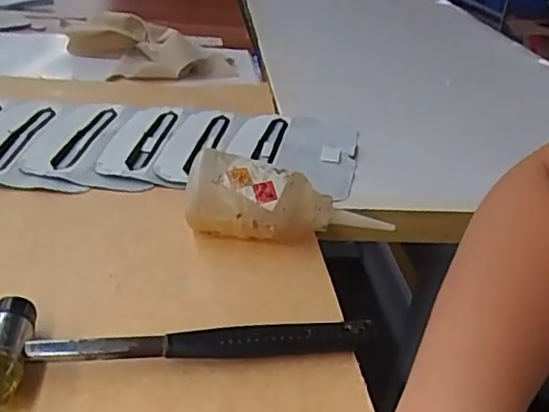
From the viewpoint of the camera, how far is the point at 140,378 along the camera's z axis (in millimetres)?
349

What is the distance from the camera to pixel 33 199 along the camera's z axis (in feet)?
1.68

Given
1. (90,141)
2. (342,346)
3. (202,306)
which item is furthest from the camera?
(90,141)

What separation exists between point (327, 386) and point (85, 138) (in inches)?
14.71

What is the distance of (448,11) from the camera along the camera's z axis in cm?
174.8

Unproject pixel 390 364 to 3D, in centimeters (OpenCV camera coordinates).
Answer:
(18.9, 25.8, 96.6)

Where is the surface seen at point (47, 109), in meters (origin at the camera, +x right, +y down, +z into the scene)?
(-0.249, -0.106, 0.656)

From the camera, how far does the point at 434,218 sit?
1.803 ft

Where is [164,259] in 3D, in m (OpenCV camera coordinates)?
(-0.084, 0.041, 0.455)

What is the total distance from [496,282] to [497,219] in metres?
0.04

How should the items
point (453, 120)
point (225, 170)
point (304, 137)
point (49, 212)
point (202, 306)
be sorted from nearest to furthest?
point (202, 306)
point (225, 170)
point (49, 212)
point (304, 137)
point (453, 120)

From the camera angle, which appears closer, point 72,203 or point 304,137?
point 72,203

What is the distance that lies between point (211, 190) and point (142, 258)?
0.244 ft

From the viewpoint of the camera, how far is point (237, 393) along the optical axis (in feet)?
1.14

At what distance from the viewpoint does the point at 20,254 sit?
0.44 meters

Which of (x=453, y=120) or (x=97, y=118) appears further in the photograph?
(x=453, y=120)

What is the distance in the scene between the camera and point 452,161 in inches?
46.93

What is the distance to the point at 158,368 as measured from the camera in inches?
14.02

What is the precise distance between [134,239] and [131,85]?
1.186 feet

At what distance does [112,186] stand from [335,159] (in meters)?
0.23

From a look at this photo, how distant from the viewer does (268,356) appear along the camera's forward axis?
0.36m

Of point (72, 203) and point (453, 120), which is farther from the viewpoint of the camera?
point (453, 120)

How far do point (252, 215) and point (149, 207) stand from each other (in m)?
0.11
